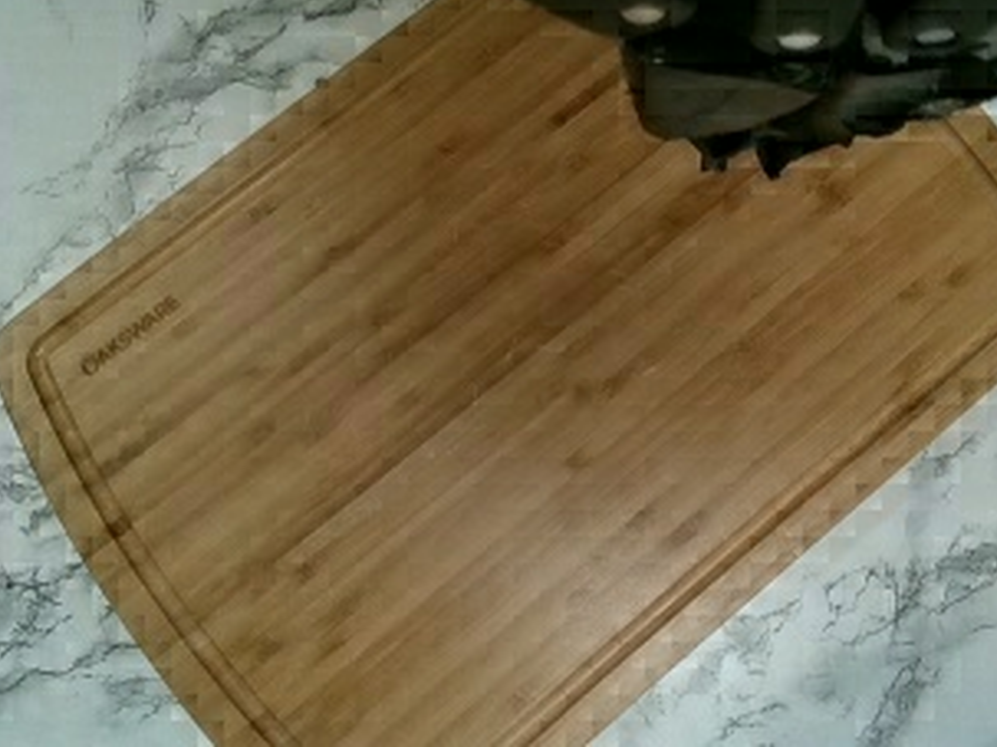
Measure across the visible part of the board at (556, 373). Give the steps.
Actual span ~ 29.3 cm
Edge pixels: (332, 81), (735, 605)
Span in pixels = sqrt((735 - 332)**2 + (605 - 81)**2) = 661 px
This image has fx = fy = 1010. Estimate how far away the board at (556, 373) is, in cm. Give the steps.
Distance from the camera = focal length * actual span / span in pixels = 1010 * 29.3 / 661 = 44.8 cm
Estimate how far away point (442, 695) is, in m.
0.415
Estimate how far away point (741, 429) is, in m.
0.429
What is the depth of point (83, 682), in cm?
42.1
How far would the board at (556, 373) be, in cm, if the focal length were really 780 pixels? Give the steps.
Distance from the camera = focal length * actual span / span in pixels = 780 * 29.3 / 661 = 34.6 cm
